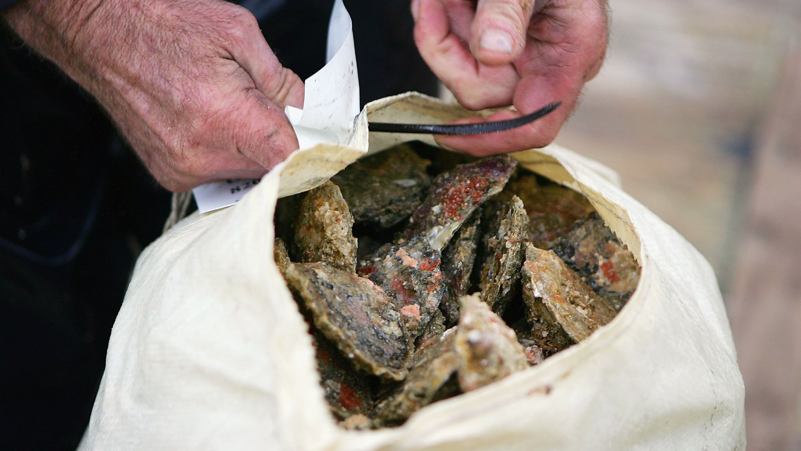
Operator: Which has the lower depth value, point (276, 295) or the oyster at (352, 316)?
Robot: Point (276, 295) and the oyster at (352, 316) differ in depth, and the closer of them is point (276, 295).
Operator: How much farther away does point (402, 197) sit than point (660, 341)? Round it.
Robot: Seen from the camera, point (402, 197) lies further off than point (660, 341) by about 5 in.
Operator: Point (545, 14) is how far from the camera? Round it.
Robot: From where the picture was taken, point (545, 14) is about 19 in away.
